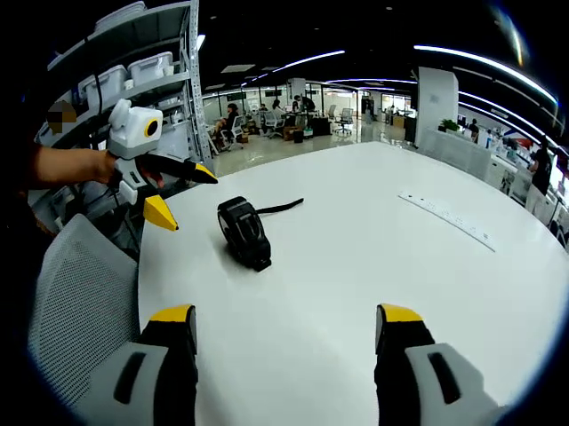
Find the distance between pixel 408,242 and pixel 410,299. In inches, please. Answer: 4.6 in
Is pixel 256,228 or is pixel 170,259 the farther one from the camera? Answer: pixel 170,259
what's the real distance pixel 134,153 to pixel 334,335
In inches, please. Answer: 13.1 in
